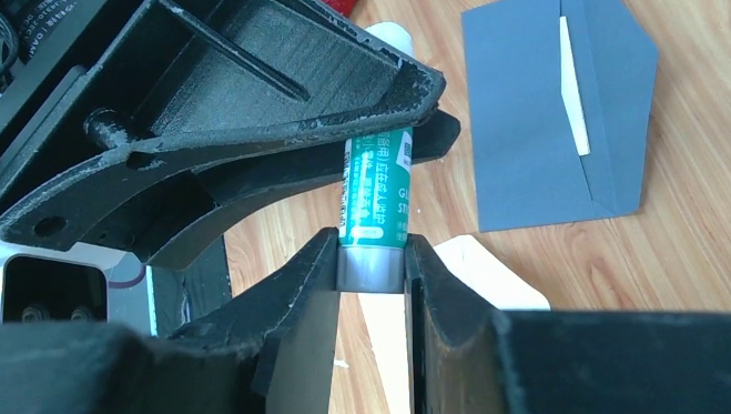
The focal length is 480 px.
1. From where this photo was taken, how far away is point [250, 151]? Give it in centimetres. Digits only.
13.1
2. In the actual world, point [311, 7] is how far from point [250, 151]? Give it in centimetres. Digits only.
4.3
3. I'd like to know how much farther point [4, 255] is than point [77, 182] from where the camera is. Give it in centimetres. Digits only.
3.4
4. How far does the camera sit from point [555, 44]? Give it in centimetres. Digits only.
40.2
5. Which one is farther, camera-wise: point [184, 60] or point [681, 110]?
point [681, 110]
